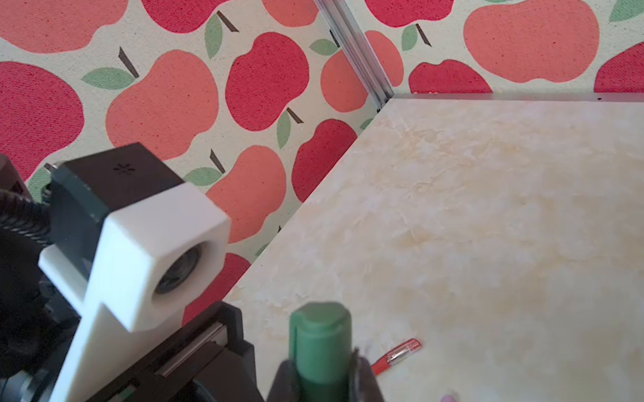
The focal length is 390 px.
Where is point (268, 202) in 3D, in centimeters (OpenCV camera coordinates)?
(-10.3, 0.0, 75.5)

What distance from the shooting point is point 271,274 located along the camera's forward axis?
2.089ft

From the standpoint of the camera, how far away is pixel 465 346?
39.0 centimetres

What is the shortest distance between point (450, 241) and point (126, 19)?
549mm

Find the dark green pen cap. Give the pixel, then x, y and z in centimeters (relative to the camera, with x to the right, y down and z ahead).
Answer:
(319, 333), at (0.0, 2.6, 8.5)

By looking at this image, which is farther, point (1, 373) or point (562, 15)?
point (562, 15)

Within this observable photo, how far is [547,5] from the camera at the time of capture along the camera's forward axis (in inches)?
18.65

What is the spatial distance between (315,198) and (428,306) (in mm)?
318

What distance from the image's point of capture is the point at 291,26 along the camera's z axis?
709mm

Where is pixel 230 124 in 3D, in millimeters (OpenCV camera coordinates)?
(-163, -131, 682)

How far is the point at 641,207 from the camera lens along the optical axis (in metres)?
0.373

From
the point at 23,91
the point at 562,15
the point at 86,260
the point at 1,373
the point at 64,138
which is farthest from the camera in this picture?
the point at 64,138

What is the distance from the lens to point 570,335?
0.345m

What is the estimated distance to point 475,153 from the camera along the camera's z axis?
544mm

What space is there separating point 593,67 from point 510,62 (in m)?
0.110

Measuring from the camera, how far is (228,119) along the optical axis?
0.678 meters

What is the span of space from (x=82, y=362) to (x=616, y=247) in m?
0.421

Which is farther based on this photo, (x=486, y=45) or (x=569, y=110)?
(x=486, y=45)
